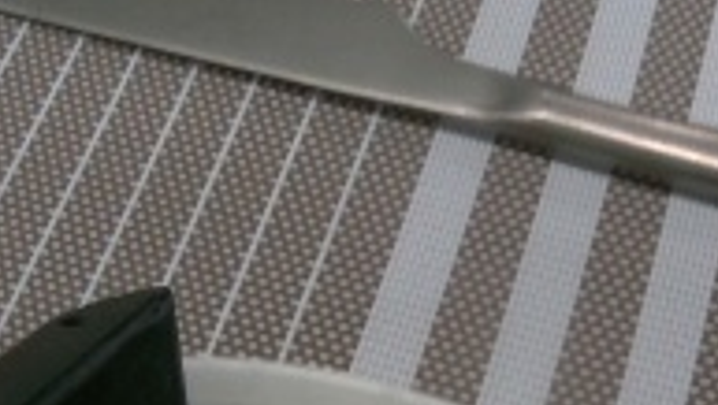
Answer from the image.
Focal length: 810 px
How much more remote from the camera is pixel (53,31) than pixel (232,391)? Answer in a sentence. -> Depth-wise, pixel (53,31) exceeds pixel (232,391) by 2.9 in.
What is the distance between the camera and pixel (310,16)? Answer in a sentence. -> Seen from the camera, pixel (310,16) lies at a depth of 6.6 in.
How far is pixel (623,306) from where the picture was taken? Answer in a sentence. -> The distance from the camera to pixel (623,306) comes out to 5.2 in.
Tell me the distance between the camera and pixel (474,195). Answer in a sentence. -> Seen from the camera, pixel (474,195) lies at a depth of 5.8 in.
